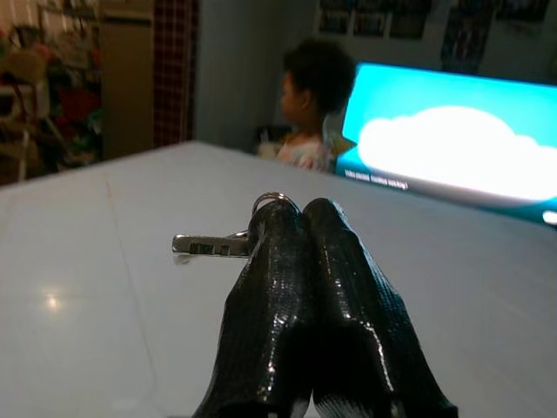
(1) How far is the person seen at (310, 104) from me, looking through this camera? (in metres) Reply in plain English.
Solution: 0.995 m.
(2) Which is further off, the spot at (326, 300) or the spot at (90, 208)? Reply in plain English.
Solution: The spot at (90, 208) is farther.
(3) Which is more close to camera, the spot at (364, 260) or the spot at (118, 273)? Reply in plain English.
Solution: It's the spot at (364, 260).
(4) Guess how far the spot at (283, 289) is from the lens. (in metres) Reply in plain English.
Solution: Maybe 0.061 m.
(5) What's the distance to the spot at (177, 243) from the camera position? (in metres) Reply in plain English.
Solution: Estimated at 0.107 m.
